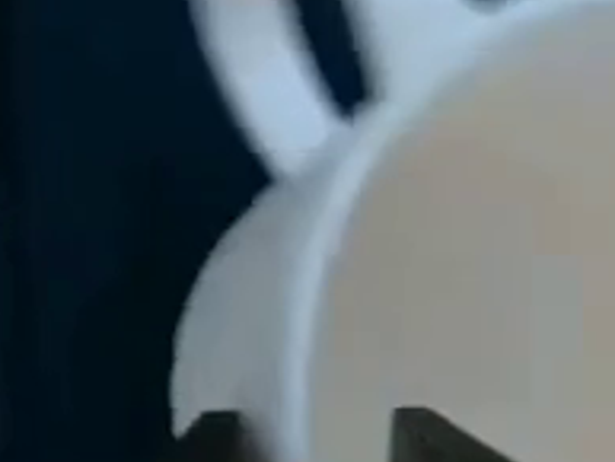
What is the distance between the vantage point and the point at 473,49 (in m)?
0.102

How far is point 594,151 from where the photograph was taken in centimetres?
12.0

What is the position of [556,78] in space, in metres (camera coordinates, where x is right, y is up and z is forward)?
(0.026, 0.016, 0.114)

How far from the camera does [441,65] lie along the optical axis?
10.0 centimetres

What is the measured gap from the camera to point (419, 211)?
123mm

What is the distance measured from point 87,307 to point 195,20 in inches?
2.21

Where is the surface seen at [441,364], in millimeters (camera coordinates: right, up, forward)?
(17, -17, 130)

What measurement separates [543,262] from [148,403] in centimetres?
7.7

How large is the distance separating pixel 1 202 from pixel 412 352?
83 millimetres

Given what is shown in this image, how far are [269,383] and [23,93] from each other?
102 millimetres

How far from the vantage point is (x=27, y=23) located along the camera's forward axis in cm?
17.7

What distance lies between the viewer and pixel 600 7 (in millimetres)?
107

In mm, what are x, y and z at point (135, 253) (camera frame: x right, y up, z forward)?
(-30, -4, 178)

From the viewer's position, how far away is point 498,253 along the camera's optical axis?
0.128m

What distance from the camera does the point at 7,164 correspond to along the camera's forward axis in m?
0.177

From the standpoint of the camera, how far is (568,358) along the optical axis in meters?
0.130
